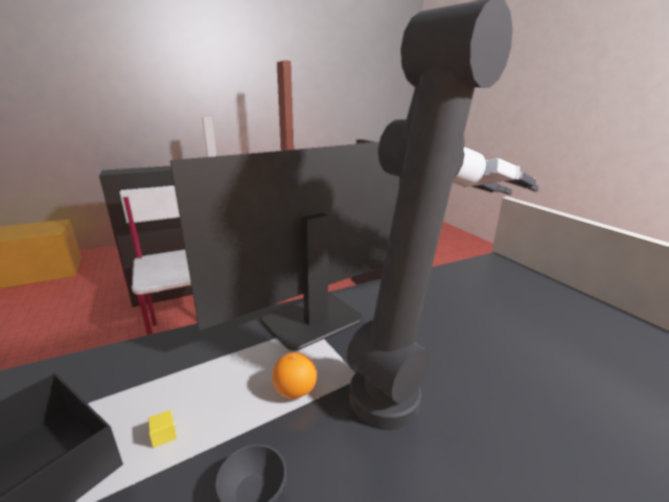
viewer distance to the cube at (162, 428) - 22.5 inches
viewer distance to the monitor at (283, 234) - 30.2 inches
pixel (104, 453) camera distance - 20.4 inches
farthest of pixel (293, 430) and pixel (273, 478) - pixel (293, 430)
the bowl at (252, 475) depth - 21.0 inches
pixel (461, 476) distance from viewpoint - 21.3 inches
